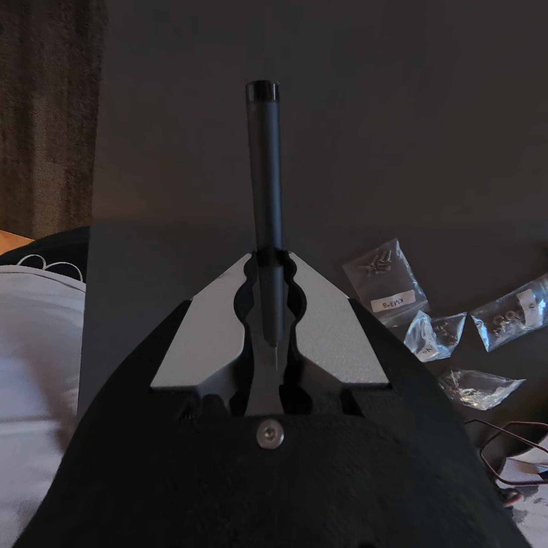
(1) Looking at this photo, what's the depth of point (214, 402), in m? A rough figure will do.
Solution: 0.06 m
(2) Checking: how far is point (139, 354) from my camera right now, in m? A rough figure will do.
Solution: 0.07 m
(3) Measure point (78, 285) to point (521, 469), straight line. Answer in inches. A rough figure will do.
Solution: 21 in
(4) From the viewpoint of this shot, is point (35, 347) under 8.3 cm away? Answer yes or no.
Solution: no
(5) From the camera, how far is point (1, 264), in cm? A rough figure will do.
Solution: 29 cm
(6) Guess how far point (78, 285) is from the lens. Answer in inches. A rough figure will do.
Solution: 12 in
